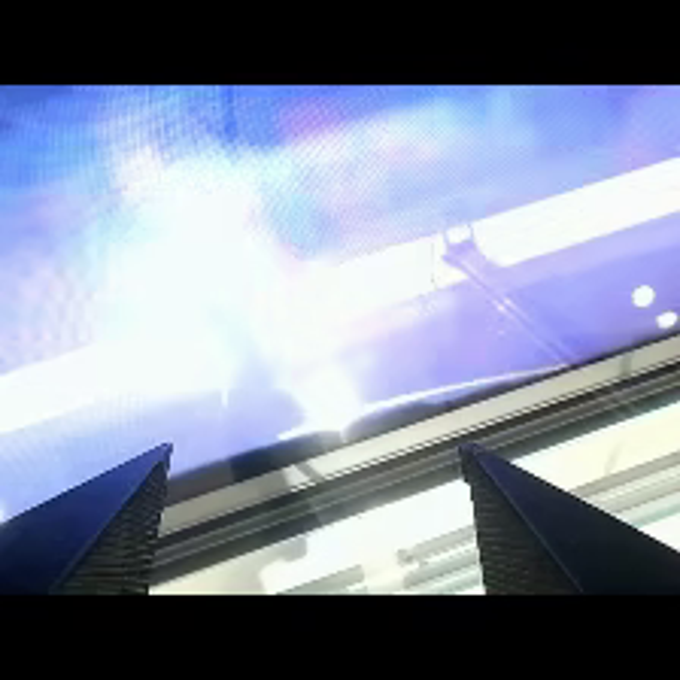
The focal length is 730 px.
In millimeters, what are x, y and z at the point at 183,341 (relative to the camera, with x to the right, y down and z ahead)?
(-44, -3, 243)

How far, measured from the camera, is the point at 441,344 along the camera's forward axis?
0.840 feet

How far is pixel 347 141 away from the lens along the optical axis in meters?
0.223

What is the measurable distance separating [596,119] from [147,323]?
0.157 metres

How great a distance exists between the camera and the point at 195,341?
24.4 centimetres

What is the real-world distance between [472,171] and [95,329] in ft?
0.431

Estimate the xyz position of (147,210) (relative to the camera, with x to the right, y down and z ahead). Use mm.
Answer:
(-52, -43, 224)

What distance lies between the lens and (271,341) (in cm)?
24.7

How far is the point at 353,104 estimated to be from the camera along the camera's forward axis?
219 mm

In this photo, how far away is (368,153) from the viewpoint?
0.225 metres

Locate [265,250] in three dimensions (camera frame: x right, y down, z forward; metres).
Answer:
(-0.016, -0.033, 0.234)

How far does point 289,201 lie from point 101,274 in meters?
0.064

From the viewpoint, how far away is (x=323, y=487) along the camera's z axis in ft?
0.901

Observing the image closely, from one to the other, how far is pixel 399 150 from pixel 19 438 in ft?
0.523

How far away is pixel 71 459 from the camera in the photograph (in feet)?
0.842

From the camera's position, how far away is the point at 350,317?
0.247 metres

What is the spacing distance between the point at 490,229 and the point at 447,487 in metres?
0.101

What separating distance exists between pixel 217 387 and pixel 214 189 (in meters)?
0.068
